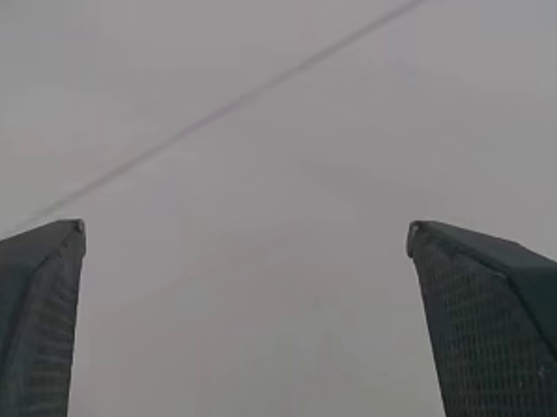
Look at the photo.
<question>Find out if the spot at pixel (498, 287) is farther than 50mm from the camera</question>
<answer>yes</answer>
<question>The spot at pixel (232, 111) or the spot at pixel (509, 273), farther from camera? Reply in plain English.</question>
<answer>Farther: the spot at pixel (232, 111)</answer>
<question>Say how far the spot at pixel (509, 273) is from the spot at pixel (232, 111). (in millimetres) A rough figure will do. Reply in plain English.</question>
<answer>They're about 187mm apart.</answer>
<question>At what distance from the camera does the spot at pixel (71, 242) appear? (in millimetres) A rough figure will do. Reply in plain English.</question>
<answer>Approximately 90mm.</answer>
<question>In this picture, how far from the camera is the spot at pixel (509, 414)? (in millimetres) A rough figure will do. Reply in plain English.</question>
<answer>I'd say 78mm.</answer>
<question>Could you check which is nearer to the camera, the spot at pixel (242, 88) or the spot at pixel (101, 206)? Reply in plain English.</question>
<answer>The spot at pixel (101, 206) is the nearer one.</answer>
<question>How far would I have to move to get from the spot at pixel (71, 242) to the spot at pixel (242, 88) in a straight line? (in millimetres) A rough figure will do. Reply in plain English.</question>
<answer>They're about 185mm apart.</answer>
